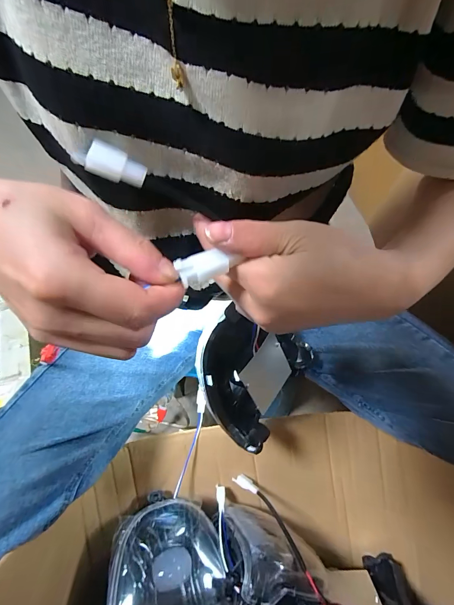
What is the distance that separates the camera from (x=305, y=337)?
15.28 inches

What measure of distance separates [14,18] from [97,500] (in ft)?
1.49

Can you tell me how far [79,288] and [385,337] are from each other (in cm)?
32.4

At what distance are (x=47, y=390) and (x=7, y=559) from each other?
0.14m

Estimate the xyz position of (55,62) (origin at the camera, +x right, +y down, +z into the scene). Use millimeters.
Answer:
(-87, -122, 156)

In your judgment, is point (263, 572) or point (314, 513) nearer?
point (263, 572)

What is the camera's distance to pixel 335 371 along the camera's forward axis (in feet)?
1.21

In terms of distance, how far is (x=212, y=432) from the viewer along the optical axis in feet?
1.36

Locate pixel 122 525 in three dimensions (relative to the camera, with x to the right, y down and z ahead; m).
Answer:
(-0.118, 0.252, 0.344)

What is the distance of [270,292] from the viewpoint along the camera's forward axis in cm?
15.7

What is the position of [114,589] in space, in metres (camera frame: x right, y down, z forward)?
(-0.112, 0.286, 0.304)

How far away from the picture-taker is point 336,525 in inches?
16.58

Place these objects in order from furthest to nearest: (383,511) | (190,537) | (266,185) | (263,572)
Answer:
(383,511) → (190,537) → (263,572) → (266,185)

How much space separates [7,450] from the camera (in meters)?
0.28

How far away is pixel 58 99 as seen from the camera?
17.1 centimetres

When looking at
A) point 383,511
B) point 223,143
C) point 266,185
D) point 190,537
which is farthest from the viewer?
point 383,511

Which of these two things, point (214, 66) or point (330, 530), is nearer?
point (214, 66)

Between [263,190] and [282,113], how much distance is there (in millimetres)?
49

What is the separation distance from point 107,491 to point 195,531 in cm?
12.6

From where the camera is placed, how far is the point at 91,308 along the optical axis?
123 mm

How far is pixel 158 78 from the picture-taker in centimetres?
16.7

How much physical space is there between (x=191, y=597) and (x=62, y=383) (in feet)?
0.84

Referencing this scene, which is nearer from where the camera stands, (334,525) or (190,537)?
(190,537)
